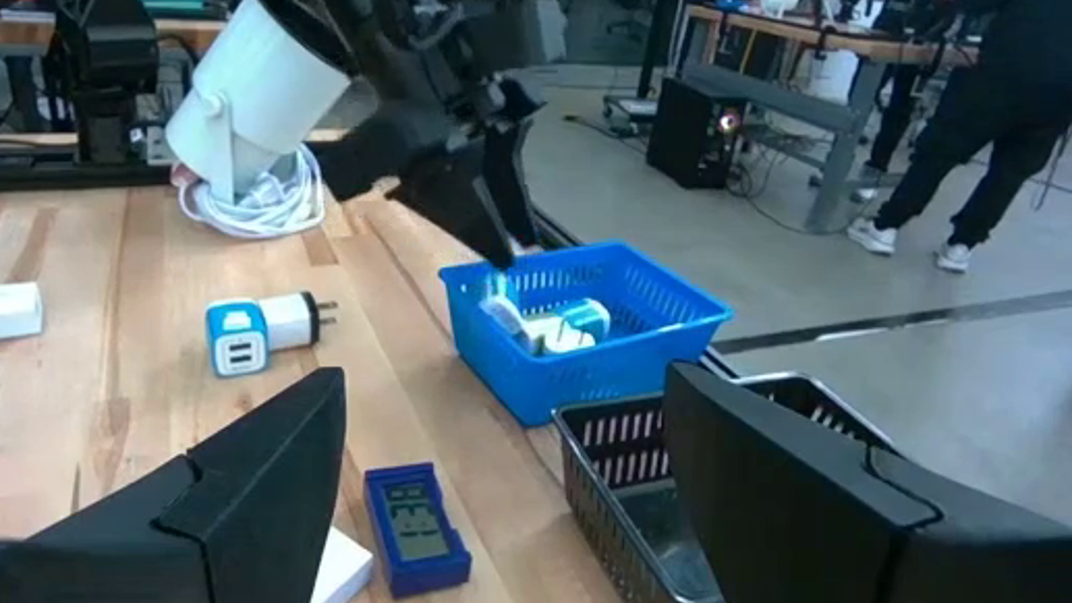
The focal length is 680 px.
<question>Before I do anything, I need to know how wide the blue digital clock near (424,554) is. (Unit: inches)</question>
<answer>1.4 inches</answer>
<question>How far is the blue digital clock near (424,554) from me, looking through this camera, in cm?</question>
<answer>29.4 centimeters</answer>
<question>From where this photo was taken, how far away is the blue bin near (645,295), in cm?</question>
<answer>46.8 centimeters</answer>
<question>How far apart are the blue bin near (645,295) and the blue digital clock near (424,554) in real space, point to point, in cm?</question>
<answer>25.3 centimeters</answer>
